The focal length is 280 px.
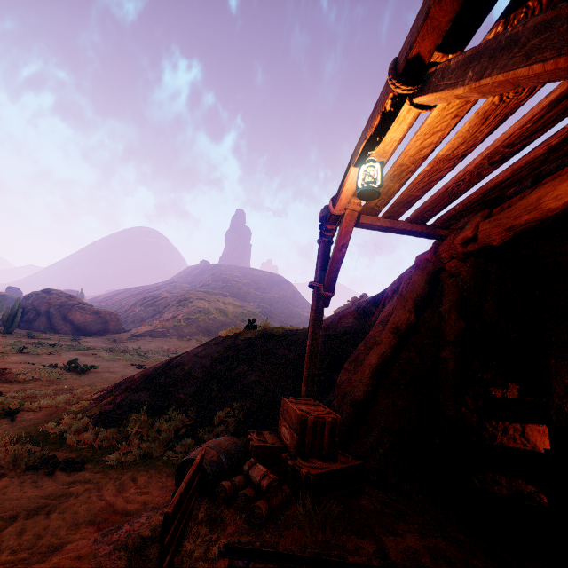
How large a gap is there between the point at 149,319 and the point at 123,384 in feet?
164

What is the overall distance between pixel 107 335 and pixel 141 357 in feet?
53.4

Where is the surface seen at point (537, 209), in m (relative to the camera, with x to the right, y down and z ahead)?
(3.04, -0.89, 3.40)

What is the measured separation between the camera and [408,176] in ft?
12.7

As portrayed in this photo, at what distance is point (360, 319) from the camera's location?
846 centimetres

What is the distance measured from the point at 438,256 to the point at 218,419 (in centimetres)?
556

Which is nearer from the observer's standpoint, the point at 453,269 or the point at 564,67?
the point at 564,67

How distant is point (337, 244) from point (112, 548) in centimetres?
462

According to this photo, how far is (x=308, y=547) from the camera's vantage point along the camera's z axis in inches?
121

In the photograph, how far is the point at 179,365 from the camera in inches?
302

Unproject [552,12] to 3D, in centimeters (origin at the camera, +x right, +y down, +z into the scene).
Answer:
(102, -103, 108)

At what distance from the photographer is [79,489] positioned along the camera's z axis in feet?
13.3

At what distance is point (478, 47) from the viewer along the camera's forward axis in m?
1.53

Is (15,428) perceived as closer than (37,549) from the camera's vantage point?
No

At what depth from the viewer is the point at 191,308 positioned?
4741 cm

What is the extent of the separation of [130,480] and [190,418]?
1938 millimetres

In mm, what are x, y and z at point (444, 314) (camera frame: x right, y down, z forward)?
(3030, 579, 5371)

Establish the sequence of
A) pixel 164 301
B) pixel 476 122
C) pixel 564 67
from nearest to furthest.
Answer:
pixel 564 67, pixel 476 122, pixel 164 301

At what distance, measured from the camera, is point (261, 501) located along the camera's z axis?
3.46m

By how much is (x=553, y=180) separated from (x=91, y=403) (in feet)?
32.6

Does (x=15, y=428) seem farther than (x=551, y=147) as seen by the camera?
Yes

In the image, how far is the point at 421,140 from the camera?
3.23 m

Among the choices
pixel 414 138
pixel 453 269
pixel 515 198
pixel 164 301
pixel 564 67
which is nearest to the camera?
pixel 564 67
